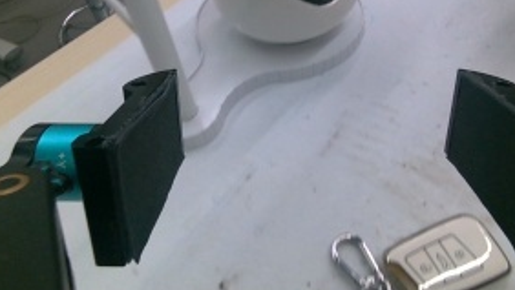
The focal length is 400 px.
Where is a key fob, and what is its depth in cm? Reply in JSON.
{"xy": [448, 259], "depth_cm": 22.4}
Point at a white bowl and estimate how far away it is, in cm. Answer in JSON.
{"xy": [263, 11], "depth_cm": 30.9}
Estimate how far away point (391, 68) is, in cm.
35.3
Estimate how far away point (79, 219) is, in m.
0.28
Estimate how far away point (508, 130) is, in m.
0.08
